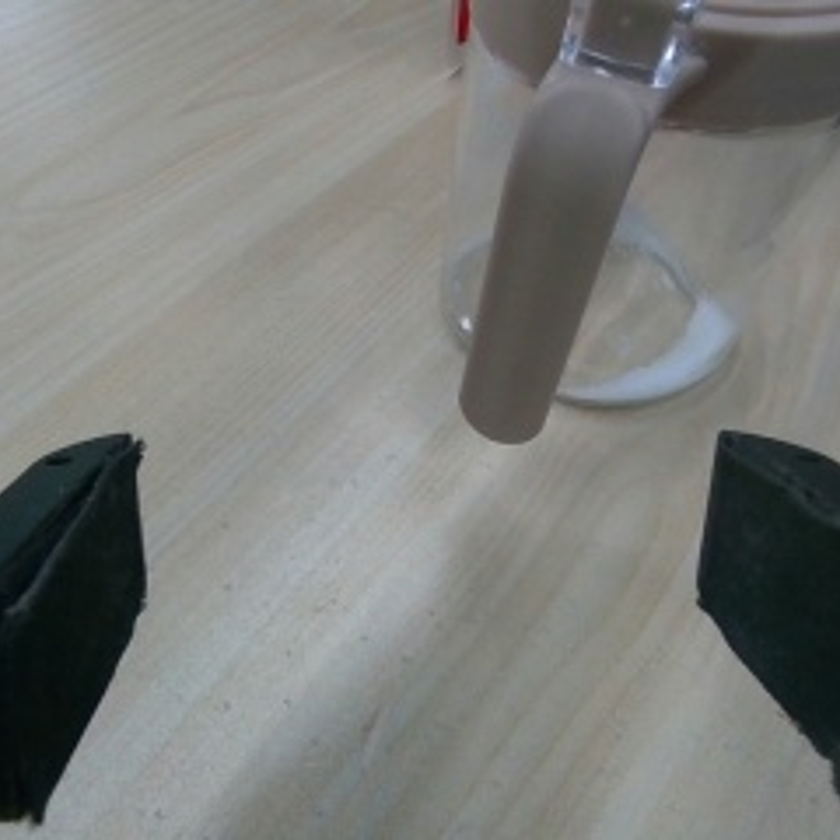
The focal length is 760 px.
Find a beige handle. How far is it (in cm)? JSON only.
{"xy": [593, 113], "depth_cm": 10.9}
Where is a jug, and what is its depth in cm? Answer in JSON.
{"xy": [659, 113], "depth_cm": 11.2}
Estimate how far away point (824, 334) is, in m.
0.209
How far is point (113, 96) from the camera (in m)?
0.278
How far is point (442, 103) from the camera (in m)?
0.281
